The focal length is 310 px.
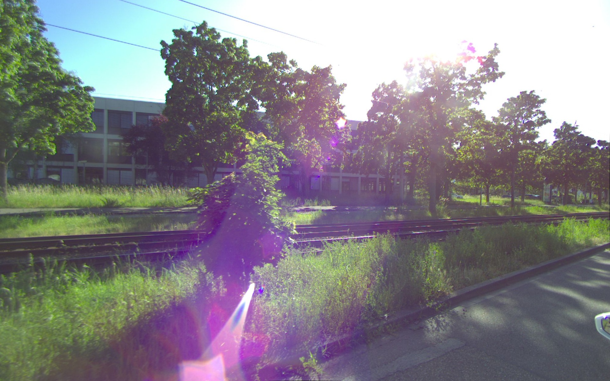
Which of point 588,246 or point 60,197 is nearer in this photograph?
point 588,246

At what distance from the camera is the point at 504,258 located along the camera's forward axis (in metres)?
6.36

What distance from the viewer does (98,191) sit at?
89.4ft

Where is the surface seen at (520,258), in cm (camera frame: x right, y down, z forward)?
(448, 134, 658)

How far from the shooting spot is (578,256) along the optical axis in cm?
789

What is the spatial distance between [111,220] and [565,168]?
4098 cm

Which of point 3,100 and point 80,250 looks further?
point 3,100

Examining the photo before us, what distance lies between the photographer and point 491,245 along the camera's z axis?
685 centimetres

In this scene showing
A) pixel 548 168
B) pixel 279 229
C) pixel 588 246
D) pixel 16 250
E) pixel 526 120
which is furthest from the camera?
pixel 548 168

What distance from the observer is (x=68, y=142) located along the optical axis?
4327 centimetres

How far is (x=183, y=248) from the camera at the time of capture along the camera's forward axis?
26.1 ft

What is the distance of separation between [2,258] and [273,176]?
268 inches

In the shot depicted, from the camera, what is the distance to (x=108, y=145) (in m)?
45.0

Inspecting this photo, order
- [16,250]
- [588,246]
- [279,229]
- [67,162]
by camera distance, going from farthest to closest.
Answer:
1. [67,162]
2. [588,246]
3. [16,250]
4. [279,229]

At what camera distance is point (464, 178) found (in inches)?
2032

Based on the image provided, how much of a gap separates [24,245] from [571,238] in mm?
15697

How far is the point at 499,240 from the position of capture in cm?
756

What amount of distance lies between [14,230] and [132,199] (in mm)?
13394

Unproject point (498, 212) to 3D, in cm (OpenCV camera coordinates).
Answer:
(1490, 146, 2431)

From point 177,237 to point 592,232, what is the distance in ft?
47.8

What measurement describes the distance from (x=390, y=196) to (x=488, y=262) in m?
34.5

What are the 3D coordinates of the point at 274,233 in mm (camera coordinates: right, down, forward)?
(-386, 460, 3664)

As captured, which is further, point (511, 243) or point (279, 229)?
point (511, 243)
